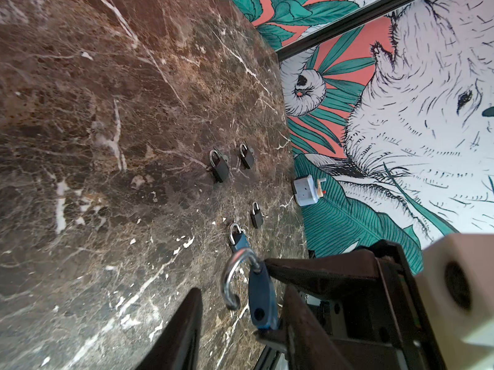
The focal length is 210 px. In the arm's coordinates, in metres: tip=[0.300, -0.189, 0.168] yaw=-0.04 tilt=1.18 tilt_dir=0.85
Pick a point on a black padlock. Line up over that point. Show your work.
Black padlock: at (219, 166)
Going straight down, the gripper lands at: (79, 280)
Offset right in the image ≈ 0.163 m
Offset up in the image ≈ 0.148 m
Image right, in the arm's axes = (cos(yaw), sin(yaw)) = (cos(-0.04), sin(-0.04)) = (0.999, -0.040)
Image up, in the arm's axes = (-sin(yaw), cos(yaw)) = (0.040, 0.999)
Move = offset right * image right + offset up * image up = 0.163 * (0.999, -0.040) + 0.148 * (0.040, 0.999) = (0.169, 0.141) m
Target = tip + move = (0.300, -0.189) + (0.169, 0.141) = (0.469, -0.048) m
Distance to move = sqrt(0.169^2 + 0.141^2) = 0.220 m
Lined up before the move (within 0.02 m)? 0.220 >= 0.02, so no
